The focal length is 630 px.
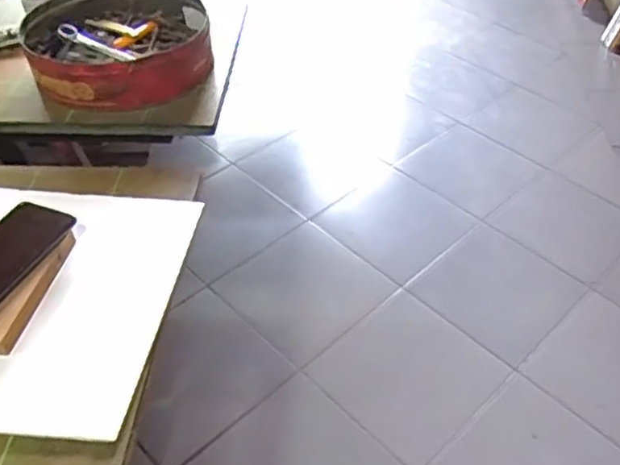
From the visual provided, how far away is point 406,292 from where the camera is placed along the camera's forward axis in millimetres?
1830

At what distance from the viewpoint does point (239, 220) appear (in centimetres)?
201.7

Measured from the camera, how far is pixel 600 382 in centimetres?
159.5

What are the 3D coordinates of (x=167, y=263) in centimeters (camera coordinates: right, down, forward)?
(-15.2, 3.2, 70.0)

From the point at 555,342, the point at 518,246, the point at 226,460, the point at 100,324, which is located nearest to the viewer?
the point at 100,324

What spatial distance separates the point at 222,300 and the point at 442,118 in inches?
47.83

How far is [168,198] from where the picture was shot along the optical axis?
77.4cm

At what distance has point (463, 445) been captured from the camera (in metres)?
1.511

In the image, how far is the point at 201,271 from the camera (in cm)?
186.8

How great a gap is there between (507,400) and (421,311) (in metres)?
0.341

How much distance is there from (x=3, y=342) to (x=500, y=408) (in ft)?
4.138

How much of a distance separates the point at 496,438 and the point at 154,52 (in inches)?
45.78

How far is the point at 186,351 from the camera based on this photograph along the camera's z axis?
171.3cm

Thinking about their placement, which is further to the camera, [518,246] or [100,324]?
[518,246]

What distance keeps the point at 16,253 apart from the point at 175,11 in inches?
20.63

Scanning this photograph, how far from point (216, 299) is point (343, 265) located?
1.263ft

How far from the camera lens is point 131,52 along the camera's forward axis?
0.962 m

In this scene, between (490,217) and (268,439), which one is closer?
(268,439)

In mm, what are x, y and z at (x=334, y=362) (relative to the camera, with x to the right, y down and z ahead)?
(65, 339, 1673)

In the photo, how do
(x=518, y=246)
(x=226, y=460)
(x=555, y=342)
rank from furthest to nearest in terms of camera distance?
1. (x=518, y=246)
2. (x=555, y=342)
3. (x=226, y=460)

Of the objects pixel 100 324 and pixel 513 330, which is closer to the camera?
pixel 100 324

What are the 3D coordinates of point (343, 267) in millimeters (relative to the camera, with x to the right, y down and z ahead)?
(101, 106, 1911)

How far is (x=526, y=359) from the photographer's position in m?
1.658
